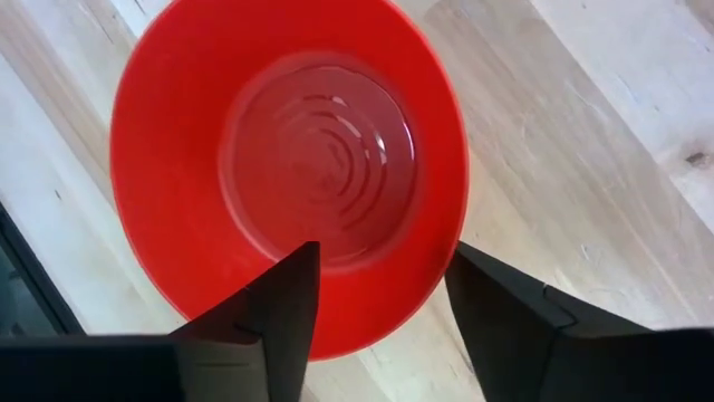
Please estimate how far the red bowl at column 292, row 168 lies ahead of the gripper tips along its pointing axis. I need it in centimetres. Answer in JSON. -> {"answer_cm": 5.2}
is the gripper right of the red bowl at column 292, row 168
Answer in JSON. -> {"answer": true}
